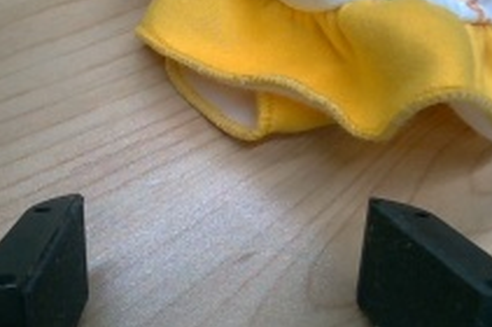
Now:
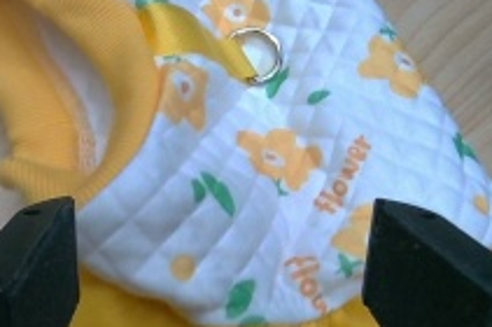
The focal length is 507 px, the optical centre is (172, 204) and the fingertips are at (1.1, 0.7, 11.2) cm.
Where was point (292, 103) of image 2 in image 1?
out of view
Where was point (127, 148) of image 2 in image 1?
out of view
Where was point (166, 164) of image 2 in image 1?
out of view
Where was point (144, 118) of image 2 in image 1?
out of view
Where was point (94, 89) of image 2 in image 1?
out of view
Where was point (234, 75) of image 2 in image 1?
out of view
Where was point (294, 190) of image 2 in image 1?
out of view
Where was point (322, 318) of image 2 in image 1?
[479, 24]
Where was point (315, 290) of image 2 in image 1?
out of view
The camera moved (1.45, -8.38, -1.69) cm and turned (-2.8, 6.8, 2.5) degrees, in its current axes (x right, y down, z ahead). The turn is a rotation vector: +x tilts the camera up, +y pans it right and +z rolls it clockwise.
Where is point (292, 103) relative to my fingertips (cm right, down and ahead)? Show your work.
Same point in image 1: out of view, so can't triangulate
Depth ~ 18.6 cm
Right of the camera = (x - centre x) * depth / focal length = (292 - 172) * 18.6 / 507 = 4.4 cm
Down from the camera = (y - centre y) * depth / focal length = (103 - 204) * 18.6 / 507 = -3.7 cm
Offset = (right, down, depth) - fingertips = (4.4, -3.7, 18.6) - (1.1, 0.7, 11.2) = (3.3, -4.4, 7.4) cm
Between the fingers? no
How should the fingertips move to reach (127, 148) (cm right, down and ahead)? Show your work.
Same point in image 1: out of view, so can't triangulate
Depth ~ 13.4 cm
Right of the camera = (x - centre x) * depth / focal length = (127 - 172) * 13.4 / 507 = -1.2 cm
Down from the camera = (y - centre y) * depth / focal length = (148 - 204) * 13.4 / 507 = -1.5 cm
Offset = (right, down, depth) - fingertips = (-1.2, -1.5, 13.4) - (1.1, 0.7, 11.2) = (-2.3, -2.2, 2.2) cm
Between the fingers? no
